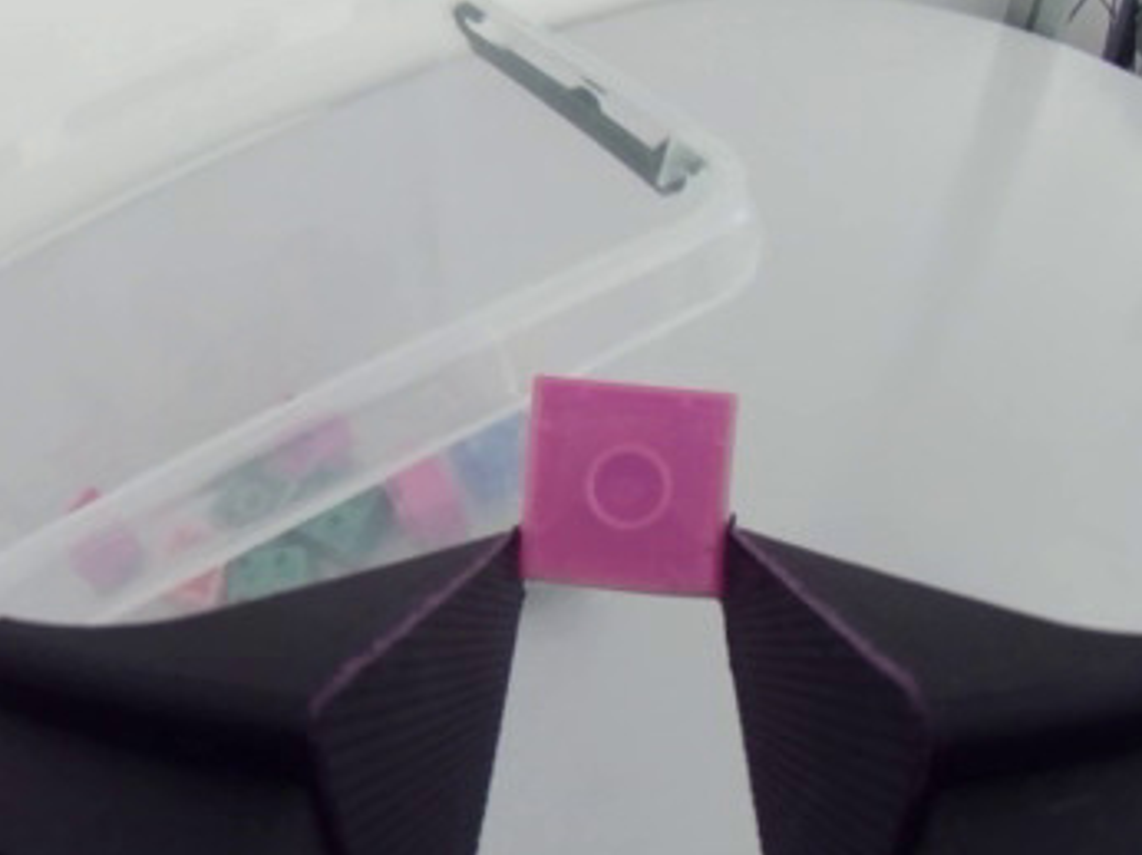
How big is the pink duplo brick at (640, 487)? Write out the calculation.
True size ≈ 2.8 cm
Opposite edges: (525, 477), (729, 496)
Apparent size = √((729 − 525)² + (496 − 477)²) = 205 px
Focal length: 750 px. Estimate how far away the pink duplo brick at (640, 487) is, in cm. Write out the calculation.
Distance = focal length × true size ÷ apparent size = 750 × 2.8 ÷ 205 = 10.2 cm
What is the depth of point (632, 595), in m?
0.275
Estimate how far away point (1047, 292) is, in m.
0.396
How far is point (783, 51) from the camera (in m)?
0.587
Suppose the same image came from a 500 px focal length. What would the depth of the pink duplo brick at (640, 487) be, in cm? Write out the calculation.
Distance = focal length × true size ÷ apparent size = 500 × 2.8 ÷ 205 = 6.8 cm
